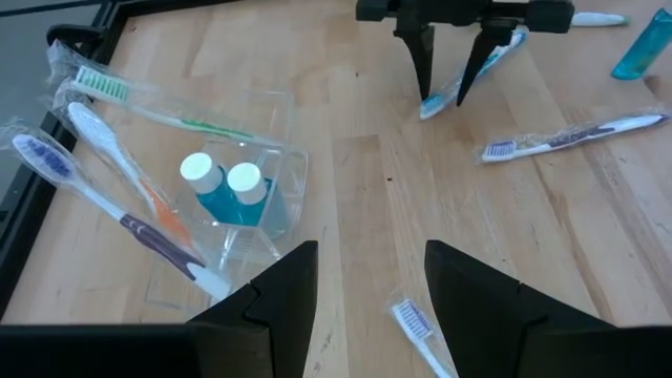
Counting objects from the left edge of the photo, would the small blue bottle at (x=654, y=38) be counted before the white cap at (x=246, y=183)?
Answer:
no
Leave the leftmost of the two items and take the other. Which one gets taken, the white cap at (x=246, y=183) or the small blue bottle at (x=654, y=38)?
Answer:
the small blue bottle
